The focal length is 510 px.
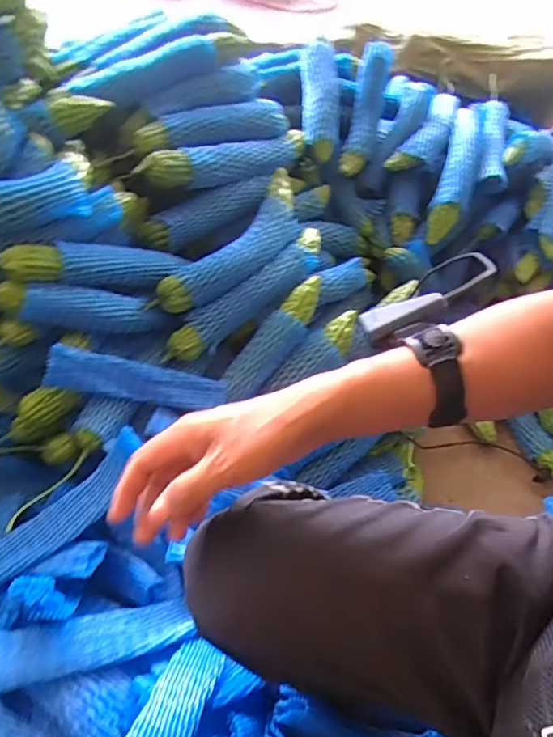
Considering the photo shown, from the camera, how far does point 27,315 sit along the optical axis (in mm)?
639

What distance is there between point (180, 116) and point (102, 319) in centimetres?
32.6

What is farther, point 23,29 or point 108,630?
point 23,29

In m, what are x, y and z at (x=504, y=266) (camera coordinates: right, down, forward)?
(0.427, -0.192, 0.956)

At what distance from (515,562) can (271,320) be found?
18.85 inches

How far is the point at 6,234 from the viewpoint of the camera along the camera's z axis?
0.624 m

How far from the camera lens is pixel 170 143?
760 millimetres

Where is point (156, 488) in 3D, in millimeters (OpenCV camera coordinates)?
(-94, 94, 400)

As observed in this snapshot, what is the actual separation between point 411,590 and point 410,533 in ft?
0.153

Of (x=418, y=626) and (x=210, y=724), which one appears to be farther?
(x=210, y=724)

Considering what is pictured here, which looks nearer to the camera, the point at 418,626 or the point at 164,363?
the point at 418,626

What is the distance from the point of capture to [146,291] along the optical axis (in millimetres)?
731

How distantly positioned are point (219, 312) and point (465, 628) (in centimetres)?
51.5

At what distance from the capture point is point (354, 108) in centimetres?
90.4

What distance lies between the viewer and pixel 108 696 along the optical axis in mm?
514

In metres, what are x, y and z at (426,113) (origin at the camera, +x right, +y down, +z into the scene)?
(0.269, -0.458, 0.914)

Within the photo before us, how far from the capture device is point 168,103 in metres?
0.758

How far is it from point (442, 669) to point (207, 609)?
18.3 centimetres

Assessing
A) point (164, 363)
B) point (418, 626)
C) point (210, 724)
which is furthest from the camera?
point (164, 363)

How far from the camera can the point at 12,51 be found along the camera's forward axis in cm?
67.4

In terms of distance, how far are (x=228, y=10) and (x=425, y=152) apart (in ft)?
3.590

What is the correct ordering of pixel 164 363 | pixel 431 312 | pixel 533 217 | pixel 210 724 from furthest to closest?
1. pixel 533 217
2. pixel 164 363
3. pixel 210 724
4. pixel 431 312

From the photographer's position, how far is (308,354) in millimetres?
790
